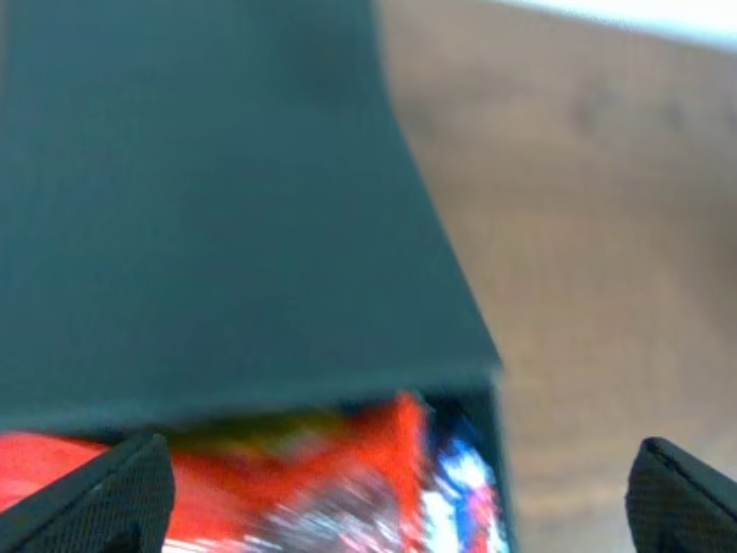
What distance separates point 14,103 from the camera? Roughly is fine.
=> 25 centimeters
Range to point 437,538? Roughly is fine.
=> 22 centimeters
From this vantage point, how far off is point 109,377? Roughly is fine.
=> 18 centimeters
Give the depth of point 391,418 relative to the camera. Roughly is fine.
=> 23 centimeters
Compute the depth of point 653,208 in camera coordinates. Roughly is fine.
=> 40 centimeters
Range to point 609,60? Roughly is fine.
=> 41 centimeters
